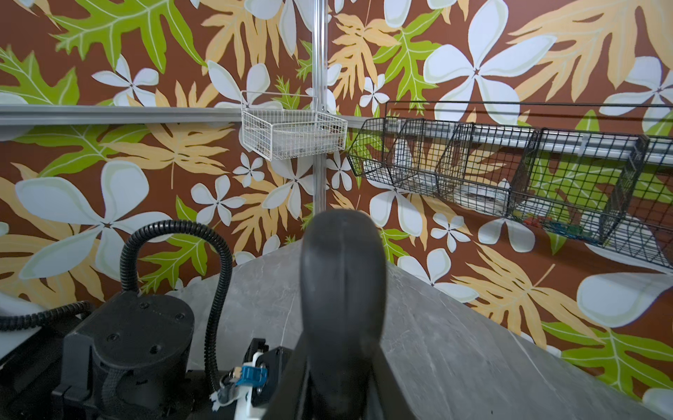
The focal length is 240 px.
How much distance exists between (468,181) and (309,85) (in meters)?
0.57

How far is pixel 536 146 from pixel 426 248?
340 mm

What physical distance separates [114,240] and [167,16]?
1.546 ft

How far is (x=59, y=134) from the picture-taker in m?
0.43

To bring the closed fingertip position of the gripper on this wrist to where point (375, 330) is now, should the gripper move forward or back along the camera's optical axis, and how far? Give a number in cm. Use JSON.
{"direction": "back", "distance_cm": 4.0}

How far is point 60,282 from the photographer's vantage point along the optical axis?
1.630 feet

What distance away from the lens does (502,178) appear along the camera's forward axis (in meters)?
0.49

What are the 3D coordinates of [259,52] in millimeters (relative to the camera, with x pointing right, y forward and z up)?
(-206, 642, 400)

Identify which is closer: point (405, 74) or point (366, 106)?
point (405, 74)

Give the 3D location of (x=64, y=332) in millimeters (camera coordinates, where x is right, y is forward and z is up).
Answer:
(-224, 195, -95)

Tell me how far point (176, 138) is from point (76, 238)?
0.28 metres

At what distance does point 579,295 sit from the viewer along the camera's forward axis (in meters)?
0.45

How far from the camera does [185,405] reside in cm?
19.7

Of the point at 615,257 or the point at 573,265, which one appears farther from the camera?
the point at 573,265

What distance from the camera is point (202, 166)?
2.040 ft

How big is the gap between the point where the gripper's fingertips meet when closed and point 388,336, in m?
0.47

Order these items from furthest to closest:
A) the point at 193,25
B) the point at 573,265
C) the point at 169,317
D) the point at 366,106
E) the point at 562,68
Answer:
1. the point at 366,106
2. the point at 193,25
3. the point at 573,265
4. the point at 562,68
5. the point at 169,317

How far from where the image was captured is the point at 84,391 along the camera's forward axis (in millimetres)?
164

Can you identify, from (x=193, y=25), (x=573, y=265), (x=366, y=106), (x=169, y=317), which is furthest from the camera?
(x=366, y=106)

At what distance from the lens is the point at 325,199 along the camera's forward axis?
940 mm

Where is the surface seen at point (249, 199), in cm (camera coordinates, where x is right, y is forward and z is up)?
(-26.9, 74.4, 3.0)

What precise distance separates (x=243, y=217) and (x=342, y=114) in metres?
0.44

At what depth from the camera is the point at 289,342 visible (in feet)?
1.61

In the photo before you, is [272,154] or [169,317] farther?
[272,154]

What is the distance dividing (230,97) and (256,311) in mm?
515

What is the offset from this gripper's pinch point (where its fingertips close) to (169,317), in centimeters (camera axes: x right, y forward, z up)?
(-12.9, 8.7, -2.7)

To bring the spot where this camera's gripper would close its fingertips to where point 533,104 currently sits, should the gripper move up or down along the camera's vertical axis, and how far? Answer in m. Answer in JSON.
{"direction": "up", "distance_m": 0.218}
